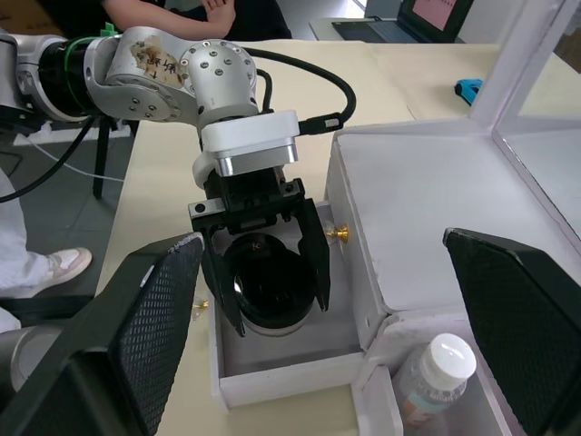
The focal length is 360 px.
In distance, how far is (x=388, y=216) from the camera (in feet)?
0.760

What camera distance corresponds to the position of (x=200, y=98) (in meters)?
0.239

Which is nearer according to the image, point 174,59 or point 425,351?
point 425,351

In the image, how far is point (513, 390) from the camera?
73 millimetres

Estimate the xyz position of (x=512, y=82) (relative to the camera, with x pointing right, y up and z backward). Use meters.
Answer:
(0.162, 0.095, -0.255)

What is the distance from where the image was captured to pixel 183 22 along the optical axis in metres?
0.997

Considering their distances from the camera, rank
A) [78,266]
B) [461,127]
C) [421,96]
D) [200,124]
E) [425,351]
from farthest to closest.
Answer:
[78,266]
[421,96]
[461,127]
[200,124]
[425,351]

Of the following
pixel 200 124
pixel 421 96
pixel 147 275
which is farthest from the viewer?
pixel 421 96

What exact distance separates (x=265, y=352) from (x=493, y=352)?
0.739 ft

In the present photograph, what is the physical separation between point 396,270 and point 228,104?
0.149 metres

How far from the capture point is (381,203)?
239mm

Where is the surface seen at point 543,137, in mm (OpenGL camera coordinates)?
(193, 57, -266)

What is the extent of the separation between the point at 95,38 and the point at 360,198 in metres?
0.223

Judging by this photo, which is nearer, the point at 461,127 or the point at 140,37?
the point at 140,37

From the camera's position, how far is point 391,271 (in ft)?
0.670

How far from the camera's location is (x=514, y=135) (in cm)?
27.1

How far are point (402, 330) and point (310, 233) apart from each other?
0.283ft

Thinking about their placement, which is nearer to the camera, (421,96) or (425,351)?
(425,351)

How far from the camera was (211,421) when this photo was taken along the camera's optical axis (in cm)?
24.9

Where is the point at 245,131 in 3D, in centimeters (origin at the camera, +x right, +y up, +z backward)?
(-2.1, 3.9, -16.9)

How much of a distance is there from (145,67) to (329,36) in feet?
3.283

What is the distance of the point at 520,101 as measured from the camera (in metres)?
0.256

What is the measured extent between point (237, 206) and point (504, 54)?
21.2 centimetres
